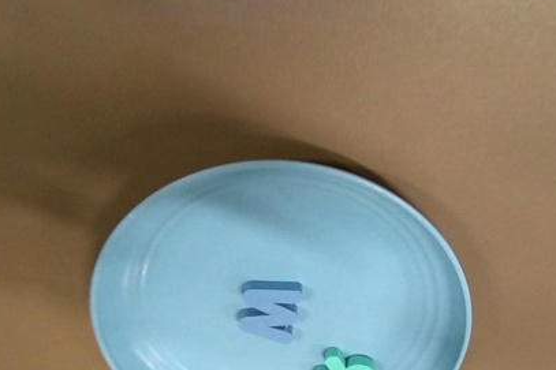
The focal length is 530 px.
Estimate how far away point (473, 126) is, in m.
0.237
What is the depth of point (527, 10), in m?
0.210
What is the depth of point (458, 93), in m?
0.229
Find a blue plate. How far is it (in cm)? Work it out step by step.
Location: (191, 249)
Opposite edges: (90, 307), (470, 307)
Apparent span = 470 − 90 = 380 px
True span ≈ 19.2 cm
Distance = focal length × true span ÷ apparent span = 530 × 19.2 ÷ 380 = 26.8 cm
